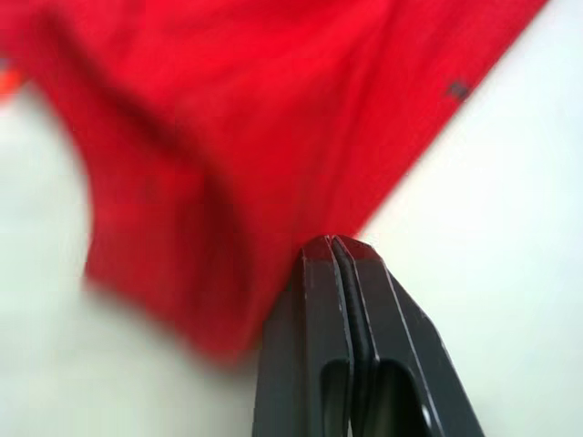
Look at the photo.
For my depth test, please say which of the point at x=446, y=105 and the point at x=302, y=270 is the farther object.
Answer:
The point at x=446, y=105.
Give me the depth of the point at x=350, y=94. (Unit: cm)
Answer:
11.0 centimetres.
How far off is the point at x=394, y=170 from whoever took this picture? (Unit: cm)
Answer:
10.7 centimetres.
